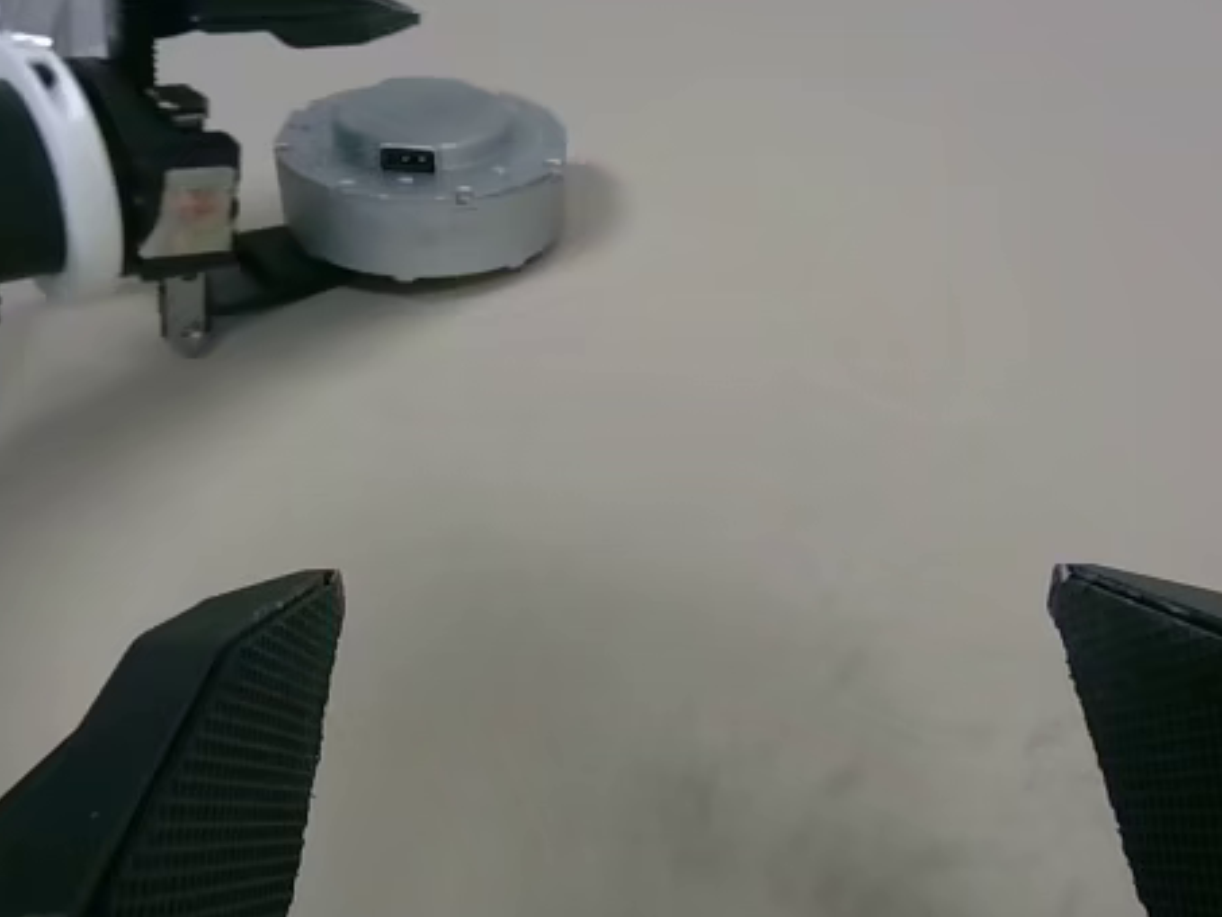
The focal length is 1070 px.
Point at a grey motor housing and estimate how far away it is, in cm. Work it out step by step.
Pixel: (414, 179)
Edge pixels: (279, 179), (562, 179)
Apparent size = 562 - 279 = 283 px
Real size ~ 8.2 cm
Distance from the camera = focal length * real size / apparent size = 1070 * 8.2 / 283 = 31.0 cm
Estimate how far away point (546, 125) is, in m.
0.33
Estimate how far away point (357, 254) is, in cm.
31.0
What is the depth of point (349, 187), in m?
0.30
